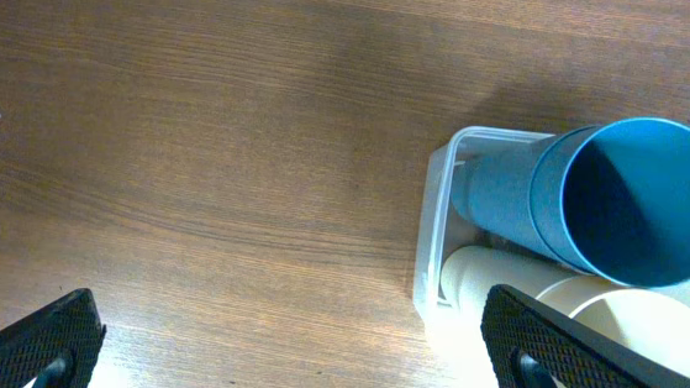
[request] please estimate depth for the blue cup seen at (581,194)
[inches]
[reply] Approximately 11.5 inches.
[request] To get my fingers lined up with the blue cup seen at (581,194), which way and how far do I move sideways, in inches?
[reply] 8.3 inches right.
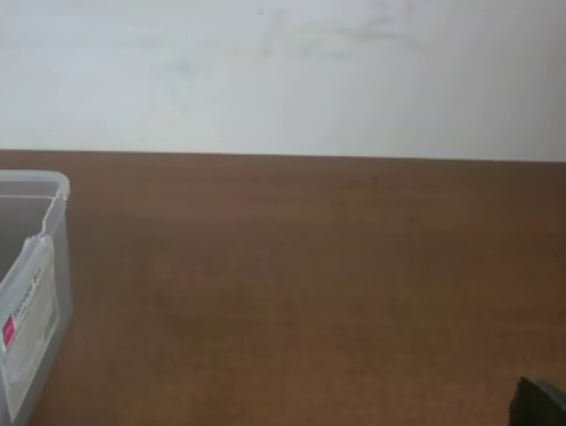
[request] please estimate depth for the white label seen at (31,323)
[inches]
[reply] Approximately 11.4 inches.
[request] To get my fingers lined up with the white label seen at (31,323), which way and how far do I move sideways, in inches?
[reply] 3.9 inches left.
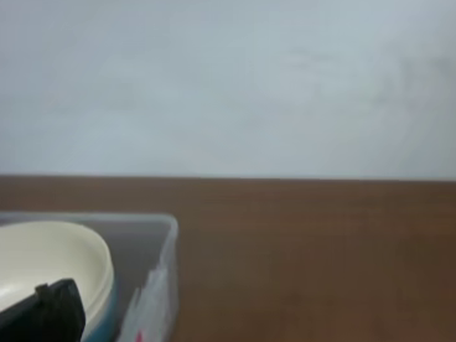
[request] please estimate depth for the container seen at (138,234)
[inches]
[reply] Approximately 14.8 inches.
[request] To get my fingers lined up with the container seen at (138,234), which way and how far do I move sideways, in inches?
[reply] 5.2 inches left.
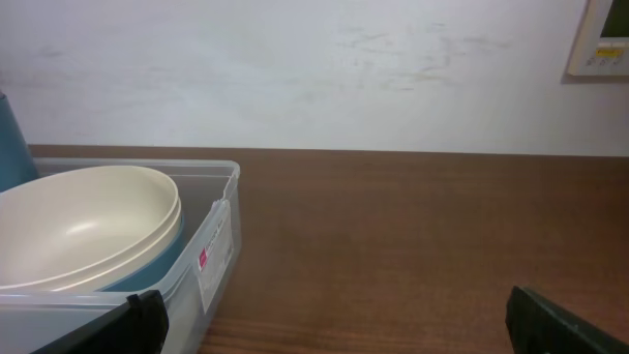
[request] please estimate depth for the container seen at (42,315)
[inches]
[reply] Approximately 7.9 inches.
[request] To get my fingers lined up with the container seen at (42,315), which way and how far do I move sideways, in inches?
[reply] 6.8 inches left.
